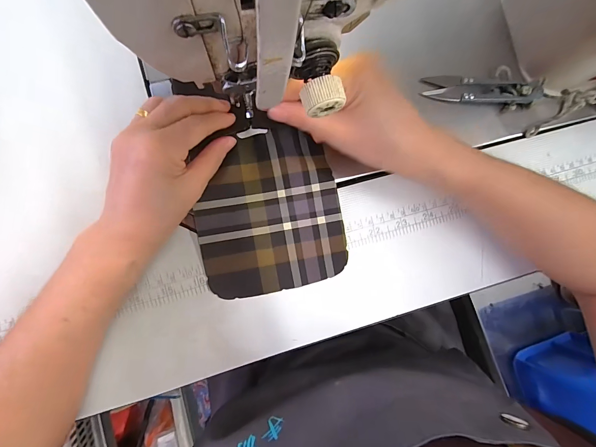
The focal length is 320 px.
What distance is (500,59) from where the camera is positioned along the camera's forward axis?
0.295 m

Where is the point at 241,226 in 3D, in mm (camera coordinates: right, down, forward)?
(-46, 2, 260)

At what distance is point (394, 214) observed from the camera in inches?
10.85

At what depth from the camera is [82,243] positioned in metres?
0.215

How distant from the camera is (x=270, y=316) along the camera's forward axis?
0.261 meters

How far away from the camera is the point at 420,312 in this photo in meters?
0.420

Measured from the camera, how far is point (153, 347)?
0.813 feet

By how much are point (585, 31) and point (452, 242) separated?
185 mm

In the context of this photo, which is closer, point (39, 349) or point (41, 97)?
point (39, 349)

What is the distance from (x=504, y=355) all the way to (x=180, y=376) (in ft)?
1.782

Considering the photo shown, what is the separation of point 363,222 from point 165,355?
19.3cm

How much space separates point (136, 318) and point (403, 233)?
0.750 ft

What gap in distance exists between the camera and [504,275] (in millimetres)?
278

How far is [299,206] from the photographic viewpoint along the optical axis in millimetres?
263

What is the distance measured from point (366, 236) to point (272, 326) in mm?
109

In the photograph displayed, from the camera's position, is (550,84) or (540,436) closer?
(540,436)

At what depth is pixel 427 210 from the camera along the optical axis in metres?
0.279

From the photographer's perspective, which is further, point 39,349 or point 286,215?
point 286,215

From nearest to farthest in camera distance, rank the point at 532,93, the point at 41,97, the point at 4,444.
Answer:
the point at 4,444, the point at 41,97, the point at 532,93

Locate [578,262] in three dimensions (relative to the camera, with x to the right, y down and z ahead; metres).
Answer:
(0.205, 0.029, 0.231)

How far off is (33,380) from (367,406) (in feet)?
0.677

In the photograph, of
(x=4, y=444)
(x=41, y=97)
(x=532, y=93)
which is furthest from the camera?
(x=532, y=93)

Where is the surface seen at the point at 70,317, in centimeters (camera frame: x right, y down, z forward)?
(-14.4, 5.9, 20.1)
